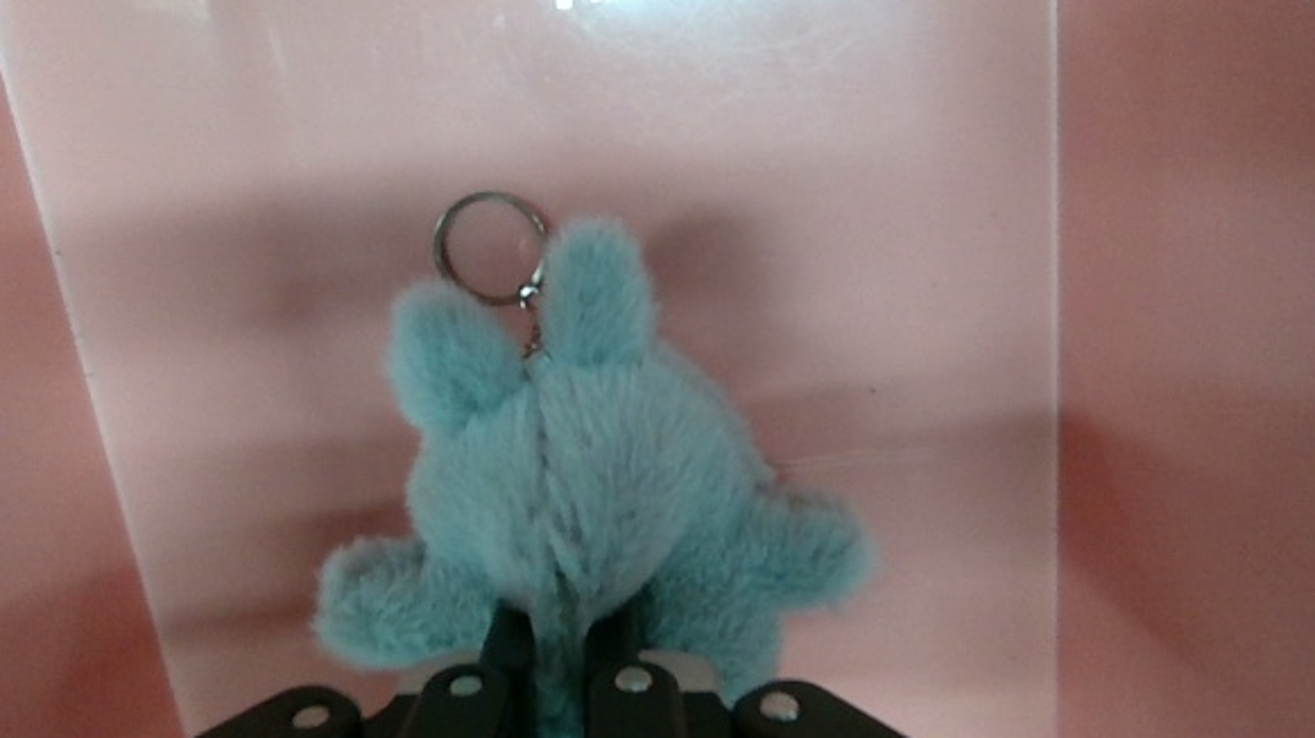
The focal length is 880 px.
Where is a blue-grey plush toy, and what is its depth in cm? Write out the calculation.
Pixel: (589, 474)
Opposite edges: (363, 664), (714, 384)
Span in pixels = √((714 - 363)² + (664 - 384)²) = 449 px
Actual span ≈ 7.5 cm
Depth = focal length × actual span / span in pixels = 880 × 7.5 / 449 = 14.7 cm
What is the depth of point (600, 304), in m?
0.155
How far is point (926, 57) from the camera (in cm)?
17.4
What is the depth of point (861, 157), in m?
0.179
